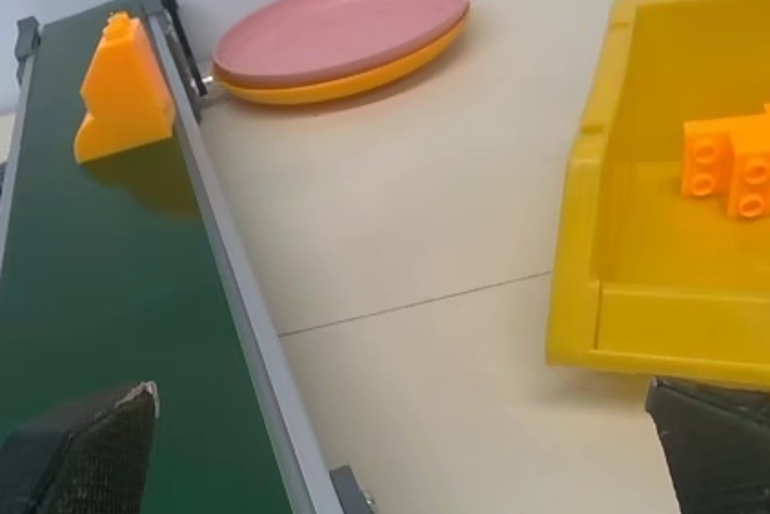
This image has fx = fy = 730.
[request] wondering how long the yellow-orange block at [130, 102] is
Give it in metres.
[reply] 0.066 m
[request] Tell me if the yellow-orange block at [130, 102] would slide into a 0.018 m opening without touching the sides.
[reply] no
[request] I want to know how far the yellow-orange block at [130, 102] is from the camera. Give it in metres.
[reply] 0.362 m
